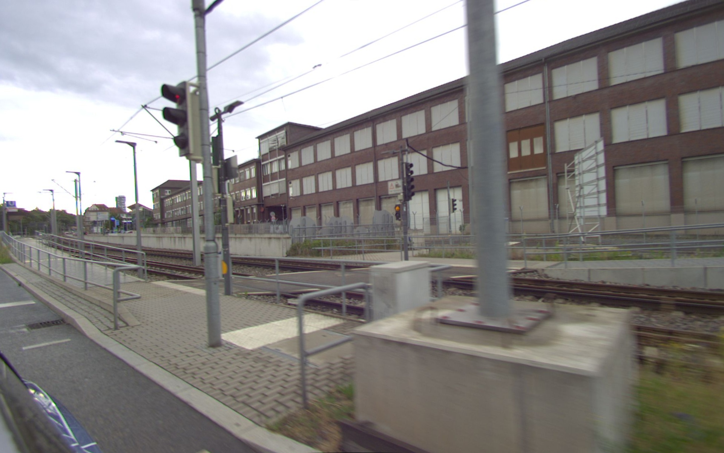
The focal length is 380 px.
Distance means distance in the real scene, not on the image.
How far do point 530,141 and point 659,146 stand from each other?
908 cm

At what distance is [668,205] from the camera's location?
2722 cm

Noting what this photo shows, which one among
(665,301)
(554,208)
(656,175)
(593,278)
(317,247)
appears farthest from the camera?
(554,208)

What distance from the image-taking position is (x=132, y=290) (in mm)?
9822

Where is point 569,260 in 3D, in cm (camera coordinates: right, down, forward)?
(698, 112, 1229)

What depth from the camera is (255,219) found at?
7143cm

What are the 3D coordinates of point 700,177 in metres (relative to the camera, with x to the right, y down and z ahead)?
(23.78, -3.19, 25.96)

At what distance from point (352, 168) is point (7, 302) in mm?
43115

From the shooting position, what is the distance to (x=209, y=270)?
14991mm

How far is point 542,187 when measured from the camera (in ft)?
109

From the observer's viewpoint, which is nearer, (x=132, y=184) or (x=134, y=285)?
(x=134, y=285)

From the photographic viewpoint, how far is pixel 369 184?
47551mm

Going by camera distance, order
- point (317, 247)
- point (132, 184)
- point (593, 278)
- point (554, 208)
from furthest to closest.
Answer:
point (554, 208), point (317, 247), point (132, 184), point (593, 278)

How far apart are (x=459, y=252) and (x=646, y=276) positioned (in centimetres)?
694

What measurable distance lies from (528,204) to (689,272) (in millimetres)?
26319

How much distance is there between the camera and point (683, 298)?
722 centimetres

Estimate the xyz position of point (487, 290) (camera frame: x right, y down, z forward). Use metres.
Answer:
(3.25, 1.56, 9.33)

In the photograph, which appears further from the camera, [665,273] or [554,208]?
[554,208]

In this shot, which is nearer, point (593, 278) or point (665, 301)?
point (665, 301)

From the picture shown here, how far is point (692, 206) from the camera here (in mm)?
26312

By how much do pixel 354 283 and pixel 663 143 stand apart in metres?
28.7

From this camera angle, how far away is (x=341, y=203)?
52.3m

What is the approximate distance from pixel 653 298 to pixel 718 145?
26524 mm
